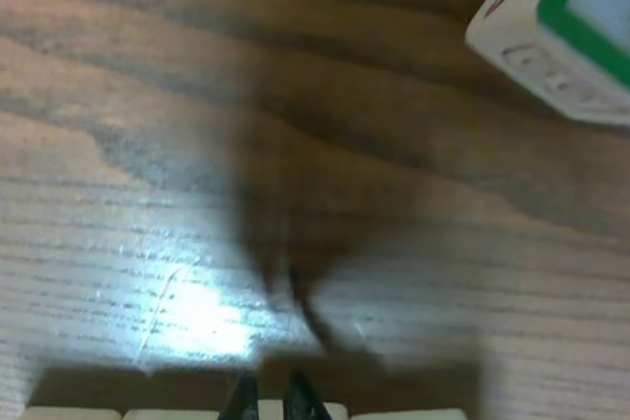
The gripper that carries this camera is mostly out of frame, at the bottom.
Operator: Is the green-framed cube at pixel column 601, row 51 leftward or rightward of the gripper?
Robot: right
